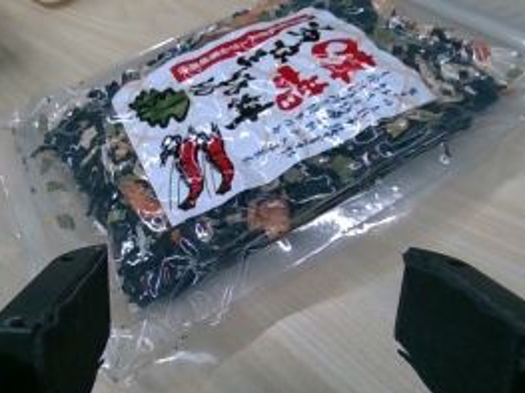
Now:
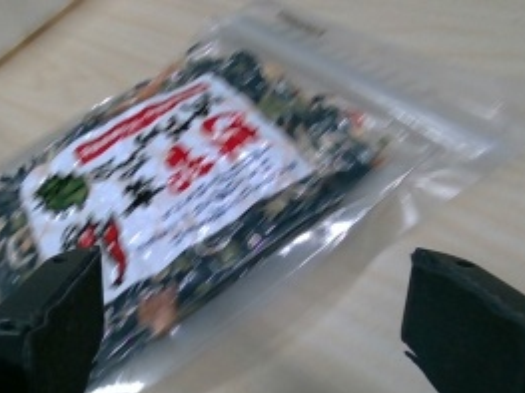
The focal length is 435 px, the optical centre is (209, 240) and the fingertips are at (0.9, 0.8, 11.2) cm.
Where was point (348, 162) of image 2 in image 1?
[475, 90]
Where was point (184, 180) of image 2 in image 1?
[295, 98]
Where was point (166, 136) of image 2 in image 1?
[273, 58]
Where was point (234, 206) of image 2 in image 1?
[351, 124]
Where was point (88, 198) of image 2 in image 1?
[189, 111]
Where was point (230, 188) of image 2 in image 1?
[346, 107]
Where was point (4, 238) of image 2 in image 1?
[97, 145]
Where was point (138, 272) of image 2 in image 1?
[246, 181]
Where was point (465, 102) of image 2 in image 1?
out of view
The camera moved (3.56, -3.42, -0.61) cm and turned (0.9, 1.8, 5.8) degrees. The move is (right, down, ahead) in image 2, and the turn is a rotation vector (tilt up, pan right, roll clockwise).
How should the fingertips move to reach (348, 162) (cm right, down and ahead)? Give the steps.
Same point in image 1: (475, 90)
Lens distortion: small
With the camera's turn undone = (475, 90) rotated by (-0.9, -1.8, -5.8) degrees = (440, 75)
Parallax in x = 440 - 348 = 92 px
Pixels from centre = 440 - 209 = 231 px
Depth = (focal length * move right - pixels from centre * move ahead) / parallax = (435 * 3.56 - 231 * (-0.61)) / 92 = (1548.6 - (-140.91)) / 92 = 1689.51 / 92 = 18.4 cm
Right of the camera = (x - centre x) * depth / focal length = (348 - 209) * 18.4 / 435 = 5.9 cm
Down from the camera = (y - centre y) * depth / focal length = (162 - 240) * 18.4 / 435 = -3.3 cm
From the fingertips = (right, down, depth) - fingertips = (5.9, -3.3, 18.4) - (0.9, 0.8, 11.2) = (5.0, -4.1, 7.2) cm
Would the fingertips close on that exact spot? no
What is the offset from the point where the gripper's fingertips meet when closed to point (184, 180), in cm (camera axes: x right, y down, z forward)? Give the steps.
Same point in image 1: (295, 98)
Lens distortion: small
With the camera's turn undone = (295, 98) rotated by (-0.9, -1.8, -5.8) degrees = (266, 99)
Parallax in x = 266 - 184 = 82 px
Pixels from centre = 266 - 209 = 57 px
Depth = (focal length * move right - pixels from centre * move ahead) / parallax = (435 * 3.56 - 57 * (-0.61)) / 82 = (1548.6 - (-34.77)) / 82 = 1583.37 / 82 = 19.3 cm
Right of the camera = (x - centre x) * depth / focal length = (184 - 209) * 19.3 / 435 = -1.1 cm
Down from the camera = (y - centre y) * depth / focal length = (180 - 240) * 19.3 / 435 = -2.7 cm
From the fingertips = (right, down, depth) - fingertips = (-1.1, -2.7, 19.3) - (0.9, 0.8, 11.2) = (-2.0, -3.5, 8.1) cm
Would the fingertips close on that exact spot? no
